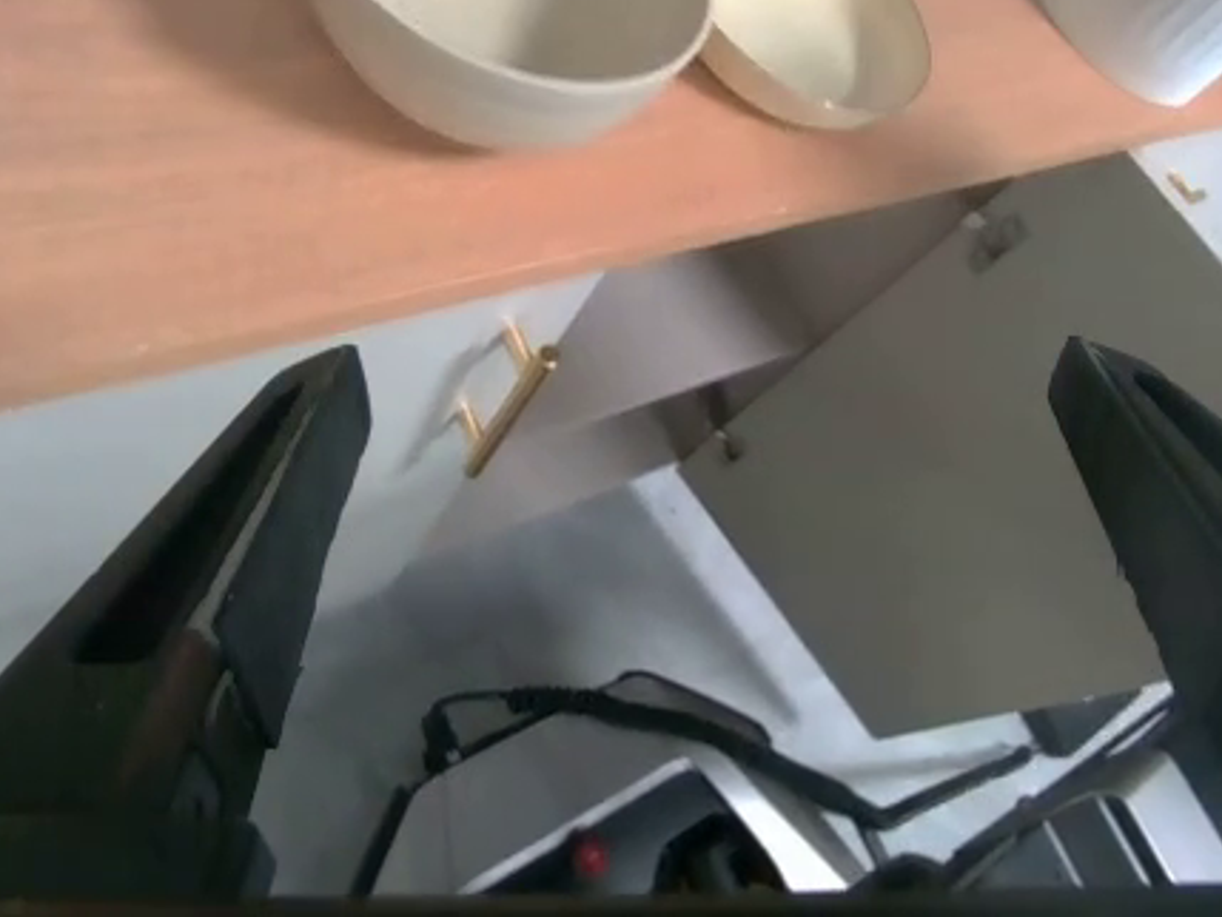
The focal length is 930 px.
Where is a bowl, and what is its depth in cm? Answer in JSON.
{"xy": [514, 4], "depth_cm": 38.5}
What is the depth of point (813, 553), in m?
1.020
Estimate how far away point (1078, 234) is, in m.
0.661
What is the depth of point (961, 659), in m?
0.893
